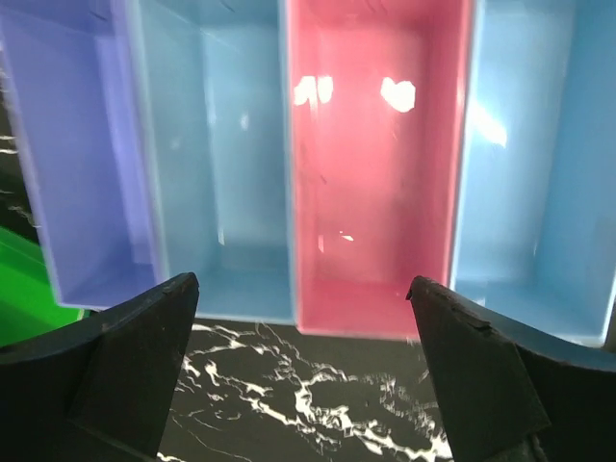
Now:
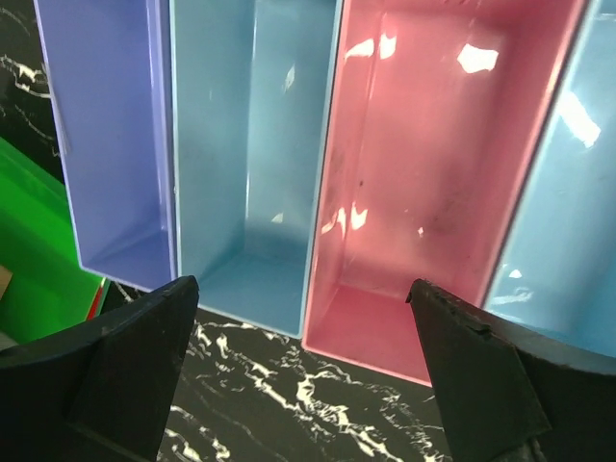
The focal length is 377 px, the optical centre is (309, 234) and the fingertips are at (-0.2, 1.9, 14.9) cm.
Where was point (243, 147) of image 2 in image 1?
[211, 182]
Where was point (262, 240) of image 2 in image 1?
[238, 254]
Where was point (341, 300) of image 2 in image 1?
[325, 289]
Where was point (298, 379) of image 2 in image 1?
[295, 389]
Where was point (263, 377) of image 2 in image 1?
[258, 397]
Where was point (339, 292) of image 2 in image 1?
[322, 282]
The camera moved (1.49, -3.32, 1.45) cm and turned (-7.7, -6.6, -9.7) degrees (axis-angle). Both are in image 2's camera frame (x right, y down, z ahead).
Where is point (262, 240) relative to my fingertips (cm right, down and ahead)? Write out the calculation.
Match in image 1: (238, 254)
Lens distortion: small
With the camera's turn undone = (238, 254) rotated by (7.7, 6.6, 9.7) degrees = (284, 195)
Shift in y = 195 − 240 = -45 px
Pixels from centre = 195 − 234 = -39 px
Depth = (focal length × move down − pixels from centre × move ahead) / shift = (377 × (-3.32) − (-39) × 1.45) / (-45) = (-1251.64 − (-56.55)) / (-45) = -1195.09 / (-45) = 26.6 cm
Right of the camera = (x − centre x) × depth / focal length = (262 − 309) × 26.6 / 377 = -3.3 cm
Down from the camera = (y − centre y) × depth / focal length = (240 − 234) × 26.6 / 377 = 0.4 cm
From the fingertips = (right, down, depth) − fingertips = (-3.3, 0.4, 26.6) − (-0.2, 1.9, 14.9) = (-3.1, -1.5, 11.7) cm
Is that point where the fingertips would close? no
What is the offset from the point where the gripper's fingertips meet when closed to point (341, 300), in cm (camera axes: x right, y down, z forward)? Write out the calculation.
Match in image 1: (325, 289)
Lens distortion: small
With the camera's turn undone = (325, 289) rotated by (7.7, 6.6, 9.7) degrees = (363, 244)
Shift in y = 244 − 300 = -56 px
Pixels from centre = 244 − 234 = 10 px
Depth = (focal length × move down − pixels from centre × move ahead) / shift = (377 × (-3.32) − 10 × 1.45) / (-56) = (-1251.64 − 14.5) / (-56) = -1266.14 / (-56) = 22.6 cm
Right of the camera = (x − centre x) × depth / focal length = (341 − 309) × 22.6 / 377 = 1.9 cm
Down from the camera = (y − centre y) × depth / focal length = (300 − 234) × 22.6 / 377 = 4.0 cm
From the fingertips = (right, down, depth) − fingertips = (1.9, 4.0, 22.6) − (-0.2, 1.9, 14.9) = (2.1, 2.1, 7.7) cm
Is that point where the fingertips would close? no
